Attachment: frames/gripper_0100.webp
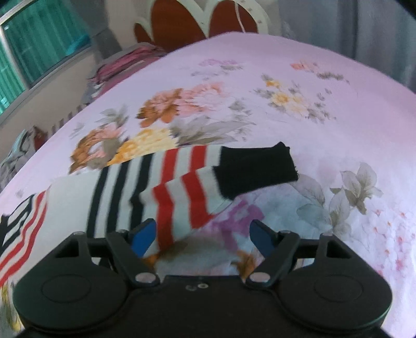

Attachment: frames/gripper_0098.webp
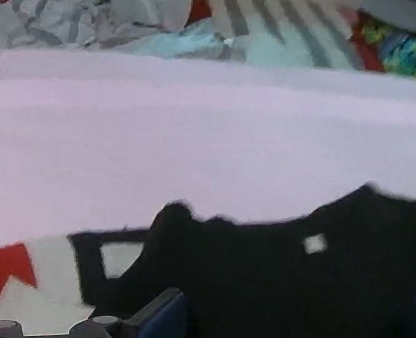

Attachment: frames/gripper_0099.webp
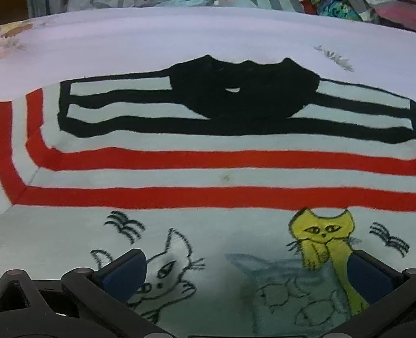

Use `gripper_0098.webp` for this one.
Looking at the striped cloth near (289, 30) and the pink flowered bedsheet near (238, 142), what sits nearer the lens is the pink flowered bedsheet.
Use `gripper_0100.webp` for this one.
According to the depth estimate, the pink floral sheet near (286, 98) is 11.0 inches from the camera.
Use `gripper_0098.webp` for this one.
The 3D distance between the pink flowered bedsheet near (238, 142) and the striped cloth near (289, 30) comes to 43.5 inches.
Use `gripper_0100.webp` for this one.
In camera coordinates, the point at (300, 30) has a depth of 18.6 inches.
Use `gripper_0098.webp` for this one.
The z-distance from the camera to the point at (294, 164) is 11.3 inches.
